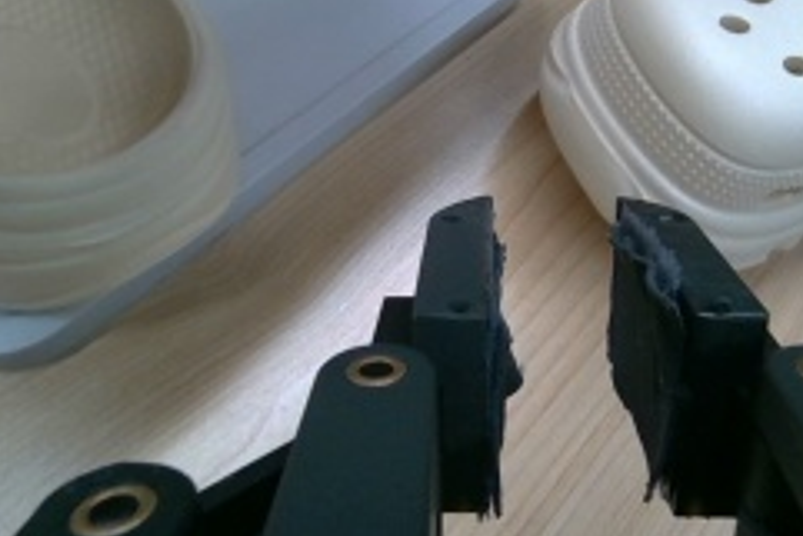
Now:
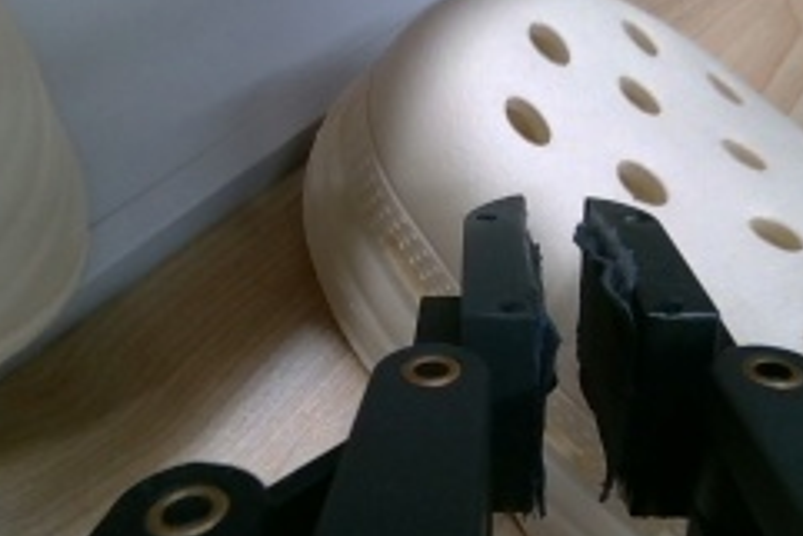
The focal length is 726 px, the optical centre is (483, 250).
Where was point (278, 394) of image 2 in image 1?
[367, 274]
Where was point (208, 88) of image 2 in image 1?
[304, 65]
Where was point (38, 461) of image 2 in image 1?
[212, 313]
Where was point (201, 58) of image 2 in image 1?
[297, 45]
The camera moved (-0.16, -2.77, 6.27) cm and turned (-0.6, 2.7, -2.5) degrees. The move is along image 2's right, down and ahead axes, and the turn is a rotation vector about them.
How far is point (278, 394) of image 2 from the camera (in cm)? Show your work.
Match in image 1: (367, 274)
Lens distortion: small
Without the rotation = (367, 274) rotated by (0.6, -2.7, 2.5) degrees = (331, 261)
Parallax in y = 261 - 394 = -133 px
Pixels from centre = 261 - 250 = 11 px
Depth = (focal length × move down - pixels from centre × move ahead) / parallax = (726 × (-2.77) - 11 × 6.27) / (-133) = (-2011.02 - 68.97) / (-133) = -2079.99 / (-133) = 15.6 cm
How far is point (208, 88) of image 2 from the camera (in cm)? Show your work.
Match in image 1: (304, 65)
Lens distortion: small
Without the rotation = (304, 65) rotated by (0.6, -2.7, 2.5) degrees = (275, 46)
Parallax in x = 275 - 208 = 67 px
Pixels from centre = 275 - 483 = -208 px
Depth = (focal length × move right - pixels from centre × move ahead) / parallax = (726 × (-0.16) - (-208) × 6.27) / 67 = (-116.16 - (-1304.16)) / 67 = 1188 / 67 = 17.7 cm
